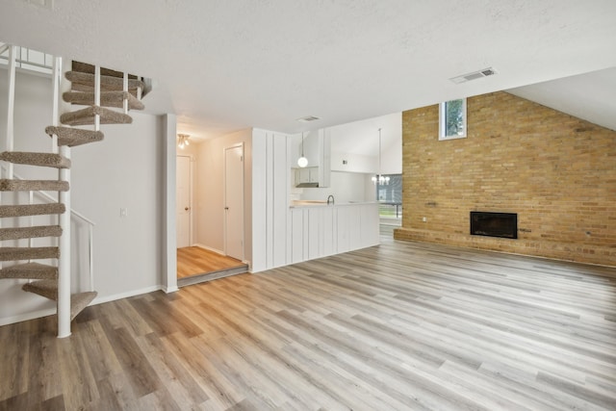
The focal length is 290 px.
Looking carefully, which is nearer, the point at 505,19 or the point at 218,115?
the point at 505,19

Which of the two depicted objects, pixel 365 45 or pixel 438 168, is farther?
pixel 438 168

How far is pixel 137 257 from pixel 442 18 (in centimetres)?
437

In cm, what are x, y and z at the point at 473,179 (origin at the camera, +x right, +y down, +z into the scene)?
(425, -67, 750)

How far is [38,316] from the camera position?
3.31 metres

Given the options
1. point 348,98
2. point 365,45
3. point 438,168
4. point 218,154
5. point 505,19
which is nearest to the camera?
point 505,19

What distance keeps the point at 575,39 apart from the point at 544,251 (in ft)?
18.3

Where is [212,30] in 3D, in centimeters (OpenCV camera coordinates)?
(-65, -120, 199)

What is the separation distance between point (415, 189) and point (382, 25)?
728 centimetres

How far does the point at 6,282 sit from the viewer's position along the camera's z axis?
123 inches

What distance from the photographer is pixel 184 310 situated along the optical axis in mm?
3510

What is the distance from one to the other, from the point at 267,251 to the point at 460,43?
416cm

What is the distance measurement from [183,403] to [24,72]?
3.77 metres

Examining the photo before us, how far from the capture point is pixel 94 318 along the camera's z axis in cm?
329

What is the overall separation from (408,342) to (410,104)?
2.73 m

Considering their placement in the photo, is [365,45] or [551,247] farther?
[551,247]

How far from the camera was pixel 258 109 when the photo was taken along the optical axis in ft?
12.8

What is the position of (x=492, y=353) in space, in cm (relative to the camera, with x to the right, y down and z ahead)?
(161, 130, 255)

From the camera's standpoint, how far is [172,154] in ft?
13.7

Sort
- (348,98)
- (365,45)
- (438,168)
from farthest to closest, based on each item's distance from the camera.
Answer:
(438,168), (348,98), (365,45)

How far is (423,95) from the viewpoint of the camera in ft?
10.9

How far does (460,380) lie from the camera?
2188mm

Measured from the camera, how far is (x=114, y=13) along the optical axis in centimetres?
181
